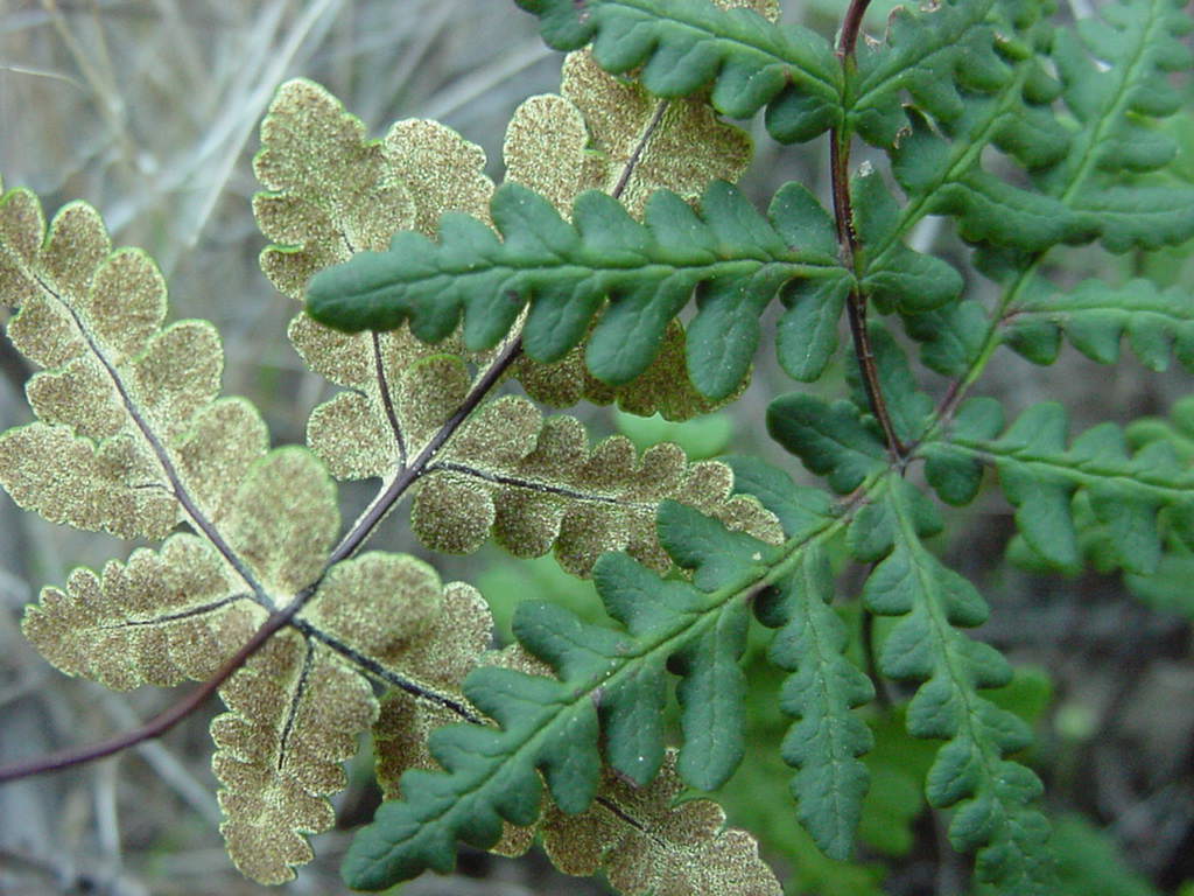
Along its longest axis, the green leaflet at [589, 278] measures 4 centimetres.
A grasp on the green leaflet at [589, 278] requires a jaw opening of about 1 centimetre.
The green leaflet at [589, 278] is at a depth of 10 centimetres.
